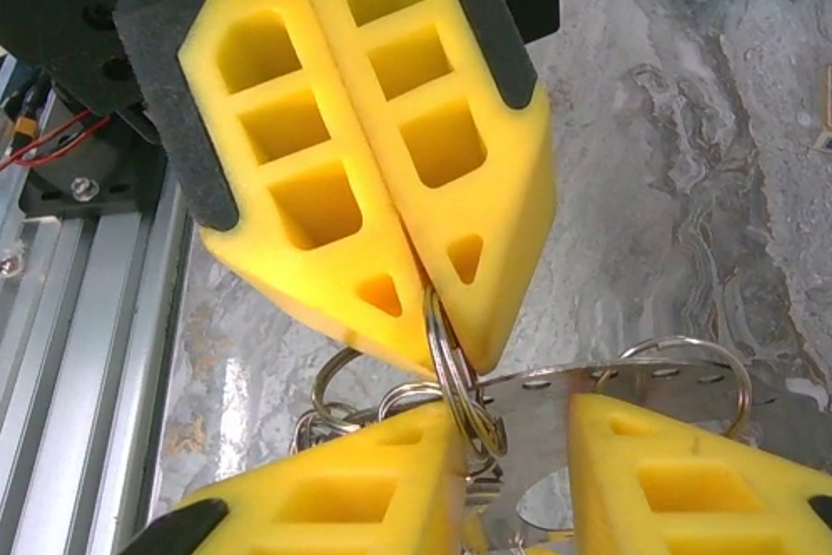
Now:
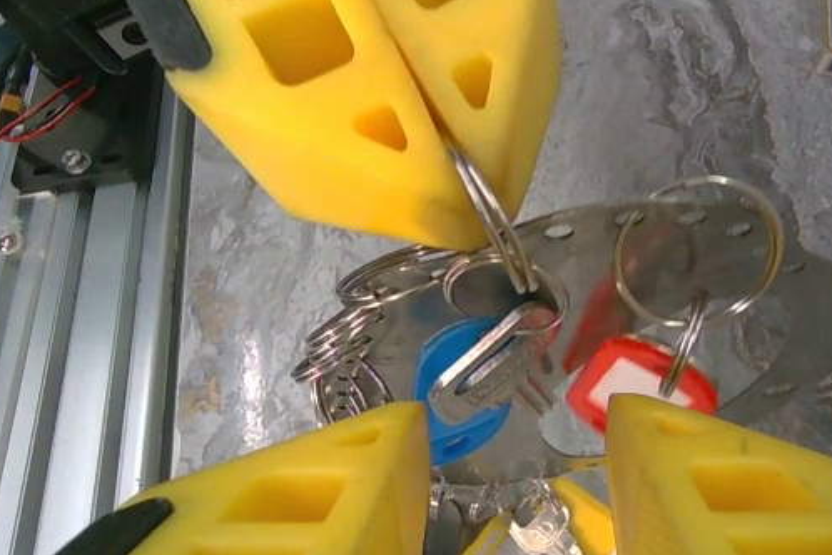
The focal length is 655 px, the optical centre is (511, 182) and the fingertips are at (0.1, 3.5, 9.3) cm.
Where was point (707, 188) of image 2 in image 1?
[702, 255]
